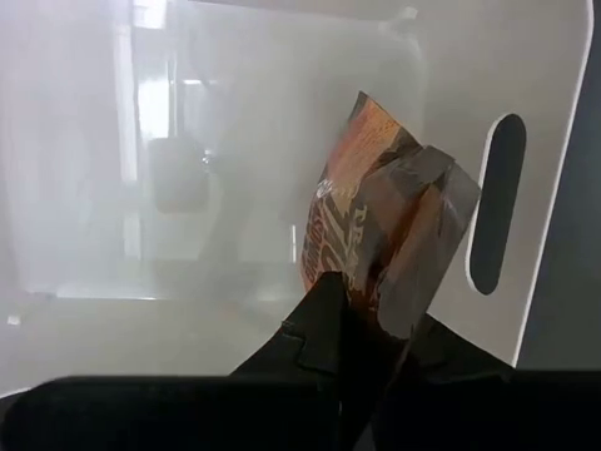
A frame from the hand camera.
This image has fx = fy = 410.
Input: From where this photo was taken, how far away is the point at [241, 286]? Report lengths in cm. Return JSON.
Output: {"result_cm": 18.7}
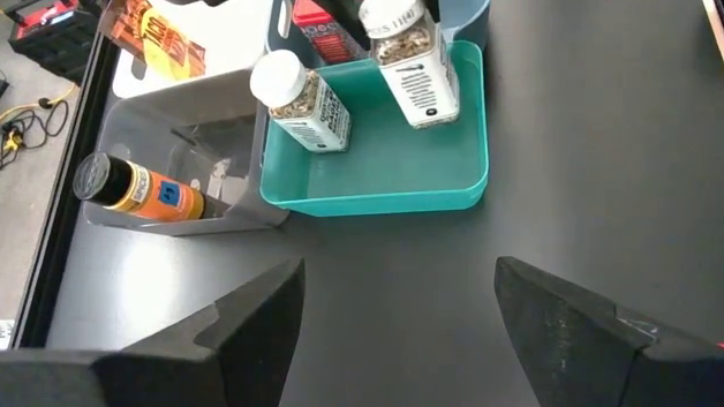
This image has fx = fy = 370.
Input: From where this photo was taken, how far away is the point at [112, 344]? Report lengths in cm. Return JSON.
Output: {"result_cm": 41.3}
